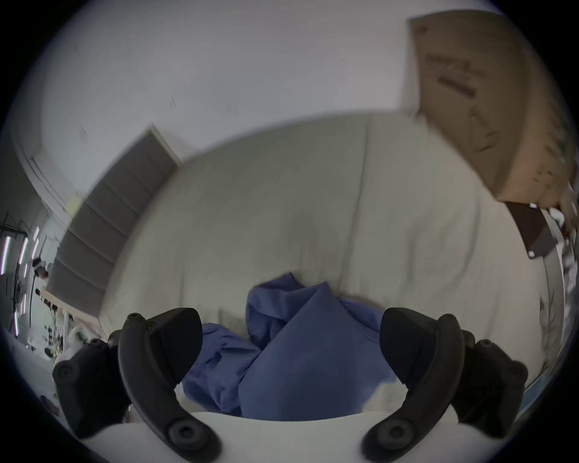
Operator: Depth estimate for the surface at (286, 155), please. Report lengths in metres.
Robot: That's 0.481 metres.
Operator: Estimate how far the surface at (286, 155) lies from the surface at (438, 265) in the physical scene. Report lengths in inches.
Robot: It comes to 18.3 inches.
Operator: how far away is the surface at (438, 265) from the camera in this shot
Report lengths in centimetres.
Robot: I'd say 19.8 centimetres.
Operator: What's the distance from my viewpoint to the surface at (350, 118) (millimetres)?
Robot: Maybe 520 millimetres.
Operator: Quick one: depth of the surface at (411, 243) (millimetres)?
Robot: 233 millimetres.
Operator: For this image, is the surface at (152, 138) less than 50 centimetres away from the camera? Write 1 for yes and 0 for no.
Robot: 0
